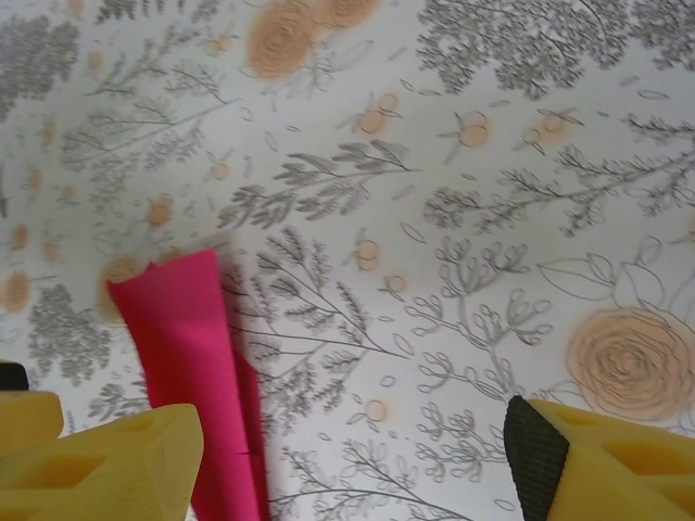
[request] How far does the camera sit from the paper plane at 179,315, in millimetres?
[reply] 216 millimetres
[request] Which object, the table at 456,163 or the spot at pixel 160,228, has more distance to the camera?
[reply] The spot at pixel 160,228
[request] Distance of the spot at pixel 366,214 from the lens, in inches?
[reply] 7.6 inches
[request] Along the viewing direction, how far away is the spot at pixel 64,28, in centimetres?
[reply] 31.0 centimetres
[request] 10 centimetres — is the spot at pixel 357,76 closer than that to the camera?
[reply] No
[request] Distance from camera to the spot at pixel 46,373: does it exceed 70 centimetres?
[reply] No
